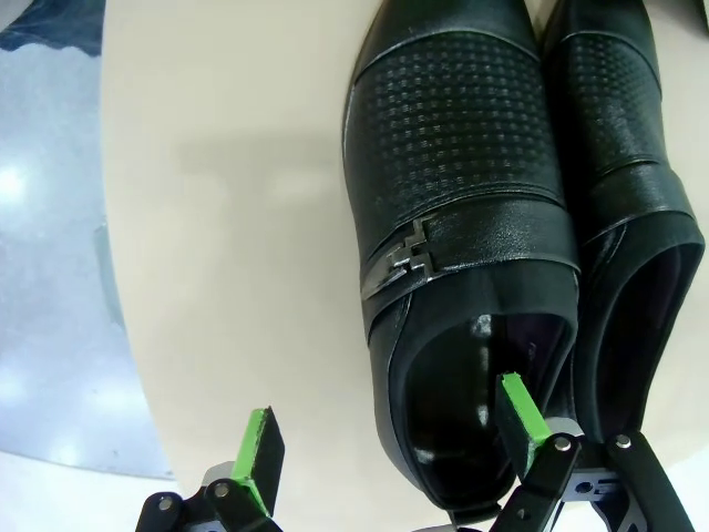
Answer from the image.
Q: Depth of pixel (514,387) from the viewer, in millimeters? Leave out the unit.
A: 122
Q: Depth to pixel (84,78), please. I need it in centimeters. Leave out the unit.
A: 82.5
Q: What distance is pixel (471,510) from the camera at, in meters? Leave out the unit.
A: 0.151
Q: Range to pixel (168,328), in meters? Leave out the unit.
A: 0.211
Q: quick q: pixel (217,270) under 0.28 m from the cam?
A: yes
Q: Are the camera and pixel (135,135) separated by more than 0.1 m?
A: yes
